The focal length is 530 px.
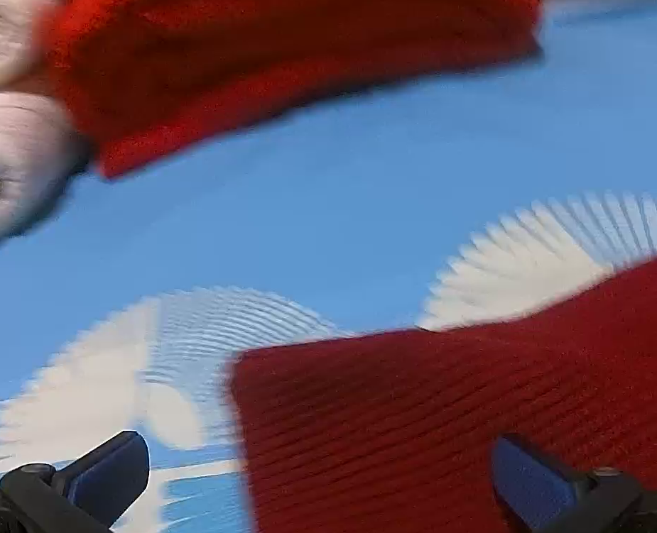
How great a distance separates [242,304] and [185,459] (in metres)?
0.122

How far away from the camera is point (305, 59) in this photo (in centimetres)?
55.8

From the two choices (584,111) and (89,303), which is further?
(584,111)

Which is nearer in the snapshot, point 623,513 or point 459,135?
point 623,513

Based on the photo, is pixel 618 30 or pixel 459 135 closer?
pixel 459 135

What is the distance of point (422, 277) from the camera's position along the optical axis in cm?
33.7

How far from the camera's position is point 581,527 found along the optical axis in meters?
0.071

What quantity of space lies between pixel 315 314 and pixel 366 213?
110 millimetres

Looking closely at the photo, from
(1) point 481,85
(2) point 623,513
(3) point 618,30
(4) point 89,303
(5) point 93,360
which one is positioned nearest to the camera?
(2) point 623,513

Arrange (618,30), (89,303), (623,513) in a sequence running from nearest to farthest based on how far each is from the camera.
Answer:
(623,513), (89,303), (618,30)

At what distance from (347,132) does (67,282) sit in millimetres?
309

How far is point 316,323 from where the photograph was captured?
32.7cm

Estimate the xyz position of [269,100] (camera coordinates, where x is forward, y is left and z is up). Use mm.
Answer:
(576, 65, 187)

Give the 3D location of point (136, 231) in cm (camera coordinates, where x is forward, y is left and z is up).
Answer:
(48.1, 18.1, 3.6)

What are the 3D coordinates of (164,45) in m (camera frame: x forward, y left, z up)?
(0.510, 0.171, 0.235)

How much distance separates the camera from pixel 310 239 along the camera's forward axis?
1.313ft

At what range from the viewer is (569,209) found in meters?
0.356

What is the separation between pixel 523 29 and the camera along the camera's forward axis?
0.559 m

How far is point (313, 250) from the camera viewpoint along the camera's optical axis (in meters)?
0.388

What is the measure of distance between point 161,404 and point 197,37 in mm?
386

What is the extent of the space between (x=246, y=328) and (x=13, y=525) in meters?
0.261

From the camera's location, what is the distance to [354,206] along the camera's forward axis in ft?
1.375

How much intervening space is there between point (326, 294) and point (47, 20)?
50.2cm
